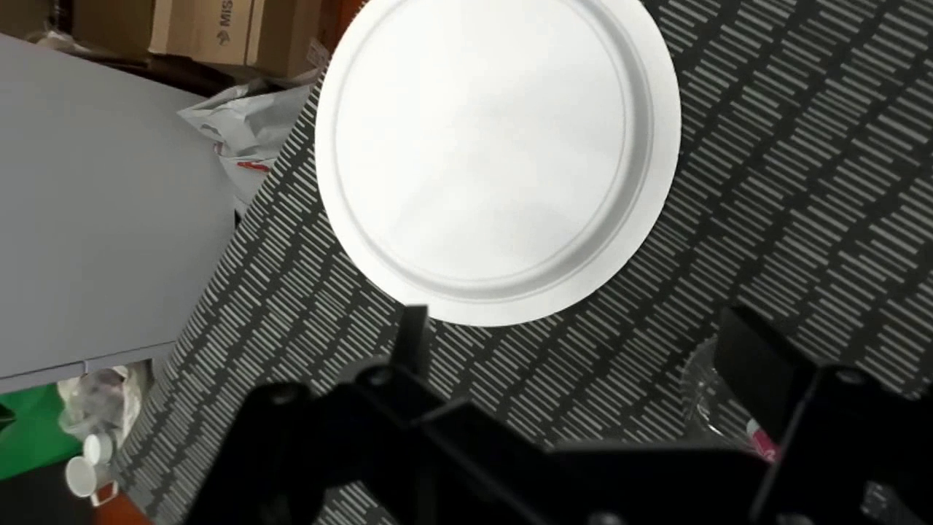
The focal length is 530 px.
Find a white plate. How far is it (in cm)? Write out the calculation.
Position in the image: (497, 141)
Edge pixels: (316, 162), (676, 162)
Size in pixels = 676 - 316 = 360 px
Real size ~ 25.6 cm
Distance from the camera = focal length * real size / size in pixels = 530 * 25.6 / 360 = 37.7 cm
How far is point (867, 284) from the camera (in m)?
0.30
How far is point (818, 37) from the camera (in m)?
0.30
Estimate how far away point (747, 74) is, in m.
0.31
